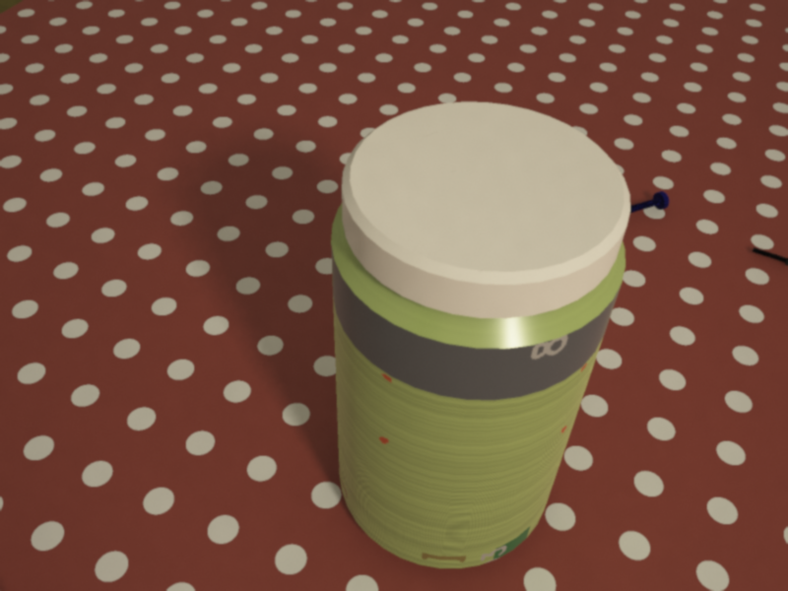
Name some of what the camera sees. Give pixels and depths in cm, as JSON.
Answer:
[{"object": "bolt", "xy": [655, 201], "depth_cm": 40.7}]

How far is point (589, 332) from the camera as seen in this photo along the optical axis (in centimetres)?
19.3

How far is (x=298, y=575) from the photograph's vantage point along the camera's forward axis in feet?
0.88

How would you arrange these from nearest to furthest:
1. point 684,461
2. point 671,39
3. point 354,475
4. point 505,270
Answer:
point 505,270 → point 354,475 → point 684,461 → point 671,39

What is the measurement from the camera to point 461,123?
211mm

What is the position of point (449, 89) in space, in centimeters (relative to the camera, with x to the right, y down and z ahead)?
(3.5, -12.9, 48.9)

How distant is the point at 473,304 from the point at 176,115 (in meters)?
0.34

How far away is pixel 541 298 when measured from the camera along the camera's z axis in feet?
0.58

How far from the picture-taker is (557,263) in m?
0.17

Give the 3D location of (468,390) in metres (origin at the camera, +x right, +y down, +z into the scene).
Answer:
(0.018, 0.024, 0.194)

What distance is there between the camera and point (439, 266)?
17.3cm

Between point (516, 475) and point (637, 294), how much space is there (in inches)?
6.68

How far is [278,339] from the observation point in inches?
13.47

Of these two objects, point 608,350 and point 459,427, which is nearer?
point 459,427

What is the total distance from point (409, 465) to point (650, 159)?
0.29 metres

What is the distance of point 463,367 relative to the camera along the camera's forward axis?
188 millimetres

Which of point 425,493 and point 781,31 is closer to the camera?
point 425,493
